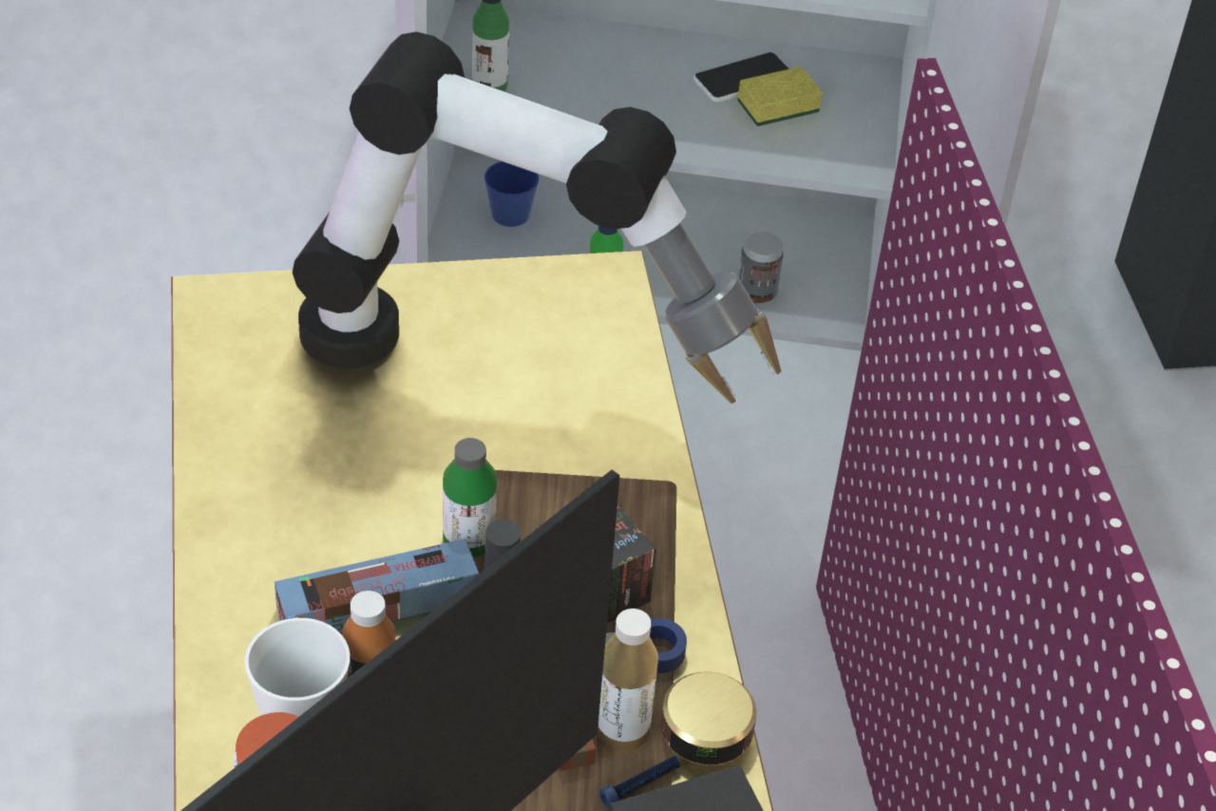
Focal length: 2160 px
### Give me the depth of the cup at (x=295, y=665). No need to be exact. Answer in a sentence.
From where the picture was taken, the cup at (x=295, y=665) is about 6 ft away.

### Give me the depth of the surface at (x=631, y=329). No need to be exact. Answer in a sentence.
From where the picture was taken, the surface at (x=631, y=329) is about 8 ft away.

### Give me the depth of the bolt at (x=637, y=781). No need to be exact. Answer in a sentence.
From where the picture was taken, the bolt at (x=637, y=781) is about 6 ft away.

